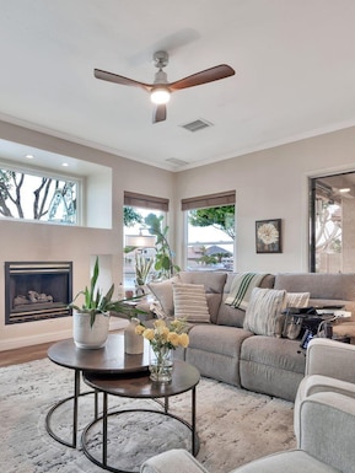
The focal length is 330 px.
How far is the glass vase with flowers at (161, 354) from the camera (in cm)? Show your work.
Opposite edges: (162, 318), (162, 382)
True size ≈ 35.2 cm
Size in pixels = 382 - 318 = 64 px
Distance = focal length * true size / size in pixels = 330 * 35.2 / 64 = 181.5 cm
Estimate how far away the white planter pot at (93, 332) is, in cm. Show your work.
Opposite edges: (88, 313), (88, 349)
True size ≈ 24.4 cm
Size in pixels = 349 - 313 = 36 px
Distance = focal length * true size / size in pixels = 330 * 24.4 / 36 = 223.7 cm
